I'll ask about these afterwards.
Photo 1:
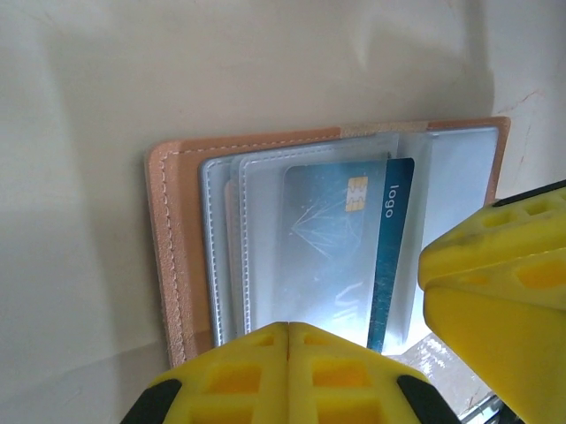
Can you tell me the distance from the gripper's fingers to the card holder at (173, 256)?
0.04 metres
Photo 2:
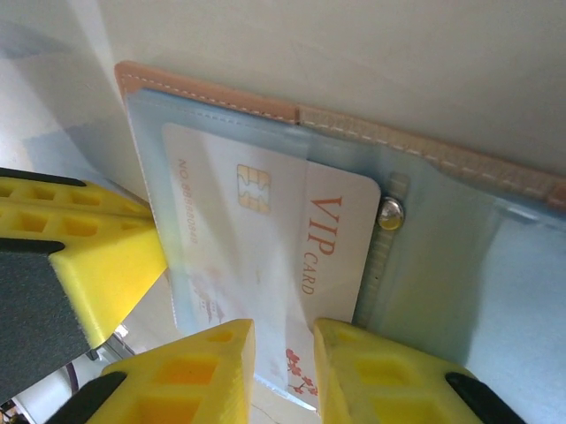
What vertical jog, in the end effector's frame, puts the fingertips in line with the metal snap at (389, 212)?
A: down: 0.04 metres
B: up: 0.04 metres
B: up: 0.04 metres
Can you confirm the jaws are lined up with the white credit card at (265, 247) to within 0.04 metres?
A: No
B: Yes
B: Yes
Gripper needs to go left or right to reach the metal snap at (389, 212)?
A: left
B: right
B: right
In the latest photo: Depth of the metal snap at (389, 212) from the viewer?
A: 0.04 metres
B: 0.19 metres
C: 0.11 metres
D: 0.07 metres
D: 0.07 metres
